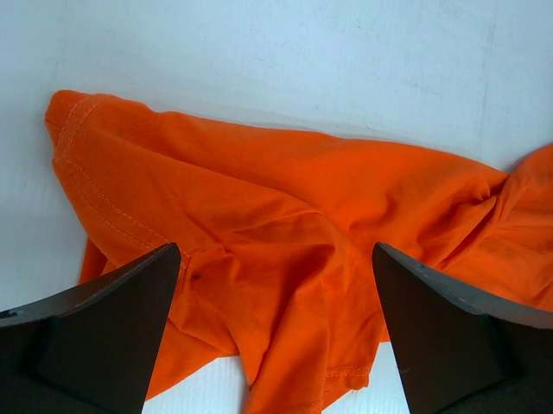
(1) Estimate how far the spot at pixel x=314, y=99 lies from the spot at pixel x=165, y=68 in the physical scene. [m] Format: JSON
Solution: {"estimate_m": 0.11}
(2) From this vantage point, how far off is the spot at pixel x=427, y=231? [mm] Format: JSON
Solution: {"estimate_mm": 288}
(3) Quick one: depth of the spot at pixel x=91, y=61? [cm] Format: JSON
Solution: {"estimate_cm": 20}
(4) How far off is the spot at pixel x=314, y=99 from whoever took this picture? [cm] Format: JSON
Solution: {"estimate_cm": 26}
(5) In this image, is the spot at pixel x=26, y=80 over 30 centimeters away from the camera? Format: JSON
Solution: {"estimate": false}
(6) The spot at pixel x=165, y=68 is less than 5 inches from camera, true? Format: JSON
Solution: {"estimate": false}
